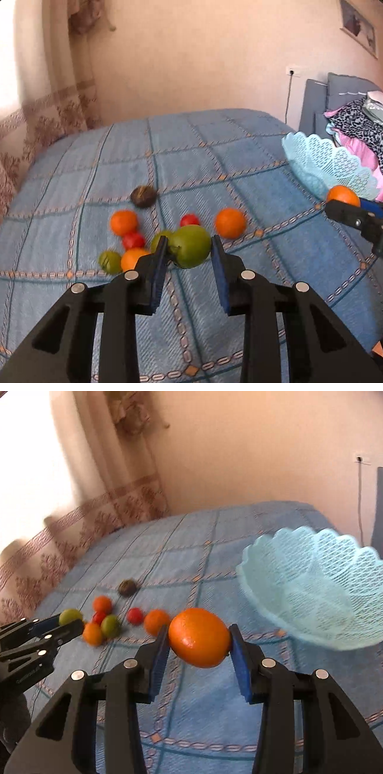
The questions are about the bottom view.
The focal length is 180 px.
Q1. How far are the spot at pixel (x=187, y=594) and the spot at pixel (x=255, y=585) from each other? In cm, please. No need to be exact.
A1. About 13cm.

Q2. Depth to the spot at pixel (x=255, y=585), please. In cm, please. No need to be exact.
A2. About 19cm from the camera.

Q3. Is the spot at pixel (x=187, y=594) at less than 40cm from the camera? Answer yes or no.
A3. yes

